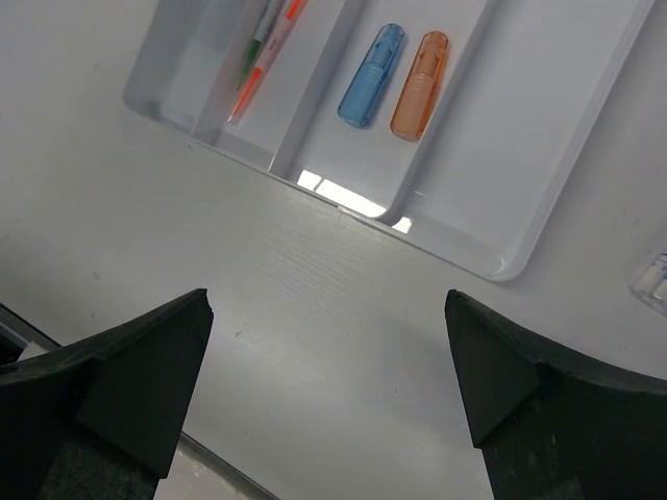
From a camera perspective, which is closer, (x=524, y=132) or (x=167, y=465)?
(x=167, y=465)

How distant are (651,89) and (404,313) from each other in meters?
0.242

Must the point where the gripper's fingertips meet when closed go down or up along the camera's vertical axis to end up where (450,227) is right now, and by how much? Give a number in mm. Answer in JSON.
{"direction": "up", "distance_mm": 34}

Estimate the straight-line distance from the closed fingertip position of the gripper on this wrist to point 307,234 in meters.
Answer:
0.205

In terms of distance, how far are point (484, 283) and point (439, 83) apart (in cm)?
15.9

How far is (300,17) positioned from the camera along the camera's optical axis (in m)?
0.352

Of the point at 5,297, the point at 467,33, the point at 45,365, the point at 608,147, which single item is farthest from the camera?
the point at 5,297

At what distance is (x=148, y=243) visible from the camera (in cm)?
38.9

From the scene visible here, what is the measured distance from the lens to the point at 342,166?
34.0cm

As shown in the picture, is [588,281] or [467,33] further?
[467,33]

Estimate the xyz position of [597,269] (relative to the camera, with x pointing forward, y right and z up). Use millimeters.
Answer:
(295, 186, -16)

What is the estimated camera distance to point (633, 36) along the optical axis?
0.290 m

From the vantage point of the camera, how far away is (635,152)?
0.290m

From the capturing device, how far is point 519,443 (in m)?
0.086

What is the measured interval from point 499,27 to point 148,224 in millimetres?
350

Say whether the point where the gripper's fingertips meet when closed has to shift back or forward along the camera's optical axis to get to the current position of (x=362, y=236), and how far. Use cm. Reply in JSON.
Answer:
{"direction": "forward", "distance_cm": 19.0}

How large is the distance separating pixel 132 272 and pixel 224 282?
10.0 cm

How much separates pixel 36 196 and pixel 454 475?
1.580 ft

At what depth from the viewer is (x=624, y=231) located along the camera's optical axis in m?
0.291

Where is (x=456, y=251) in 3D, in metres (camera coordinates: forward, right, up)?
(0.318, 0.089, -0.004)

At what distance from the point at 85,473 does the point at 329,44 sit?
328 millimetres

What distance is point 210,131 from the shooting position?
361 mm

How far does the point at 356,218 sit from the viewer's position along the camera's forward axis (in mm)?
323

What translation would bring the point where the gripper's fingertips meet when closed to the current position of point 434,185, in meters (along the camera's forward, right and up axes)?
(0.174, 0.078, 0.067)

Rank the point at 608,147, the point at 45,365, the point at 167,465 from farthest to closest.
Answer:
the point at 608,147 > the point at 167,465 > the point at 45,365

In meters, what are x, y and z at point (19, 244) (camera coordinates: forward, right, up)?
(0.428, -0.343, 0.003)

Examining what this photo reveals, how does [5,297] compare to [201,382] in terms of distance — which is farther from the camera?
[5,297]
